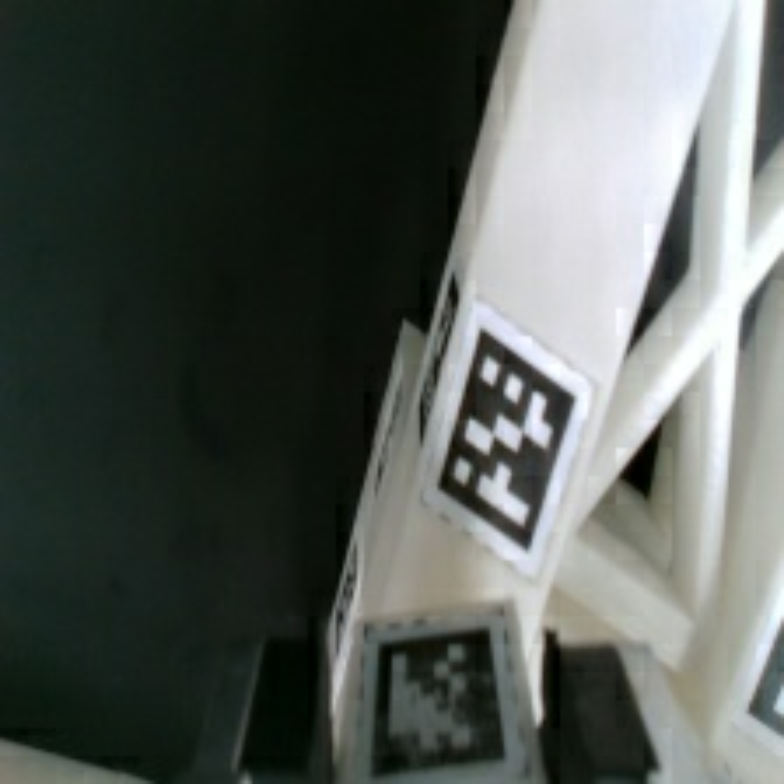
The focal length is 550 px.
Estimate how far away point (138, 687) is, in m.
0.23
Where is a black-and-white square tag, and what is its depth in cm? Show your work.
Position in the image: (512, 411)
Edge pixels: (441, 417), (573, 461)
Size in the image = √((573 − 441)² + (461 − 417)²) = 139 px
Physical size ≈ 2.7 cm
Distance = focal length × physical size / size in the image = 550 × 2.7 / 139 = 10.7 cm
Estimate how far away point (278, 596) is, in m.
0.22
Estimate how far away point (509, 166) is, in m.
0.10
